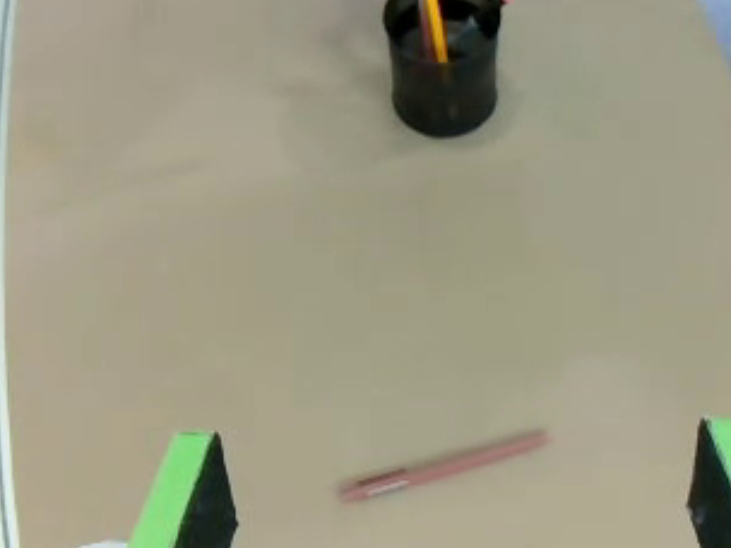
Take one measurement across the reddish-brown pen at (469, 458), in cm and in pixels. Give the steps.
Real size ≈ 13.9 cm
Edges: (340, 494), (546, 437)
Apparent size = √((546 - 340)² + (494 - 437)²) = 214 px
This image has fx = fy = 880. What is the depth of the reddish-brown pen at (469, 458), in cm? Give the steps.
Depth = focal length × real size / apparent size = 880 × 13.9 / 214 = 57.2 cm
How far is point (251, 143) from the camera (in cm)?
66.4
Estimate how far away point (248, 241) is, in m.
0.626
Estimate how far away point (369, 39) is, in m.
0.707
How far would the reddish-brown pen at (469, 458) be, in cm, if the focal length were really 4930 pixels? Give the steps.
Depth = focal length × real size / apparent size = 4930 × 13.9 / 214 = 320.2 cm
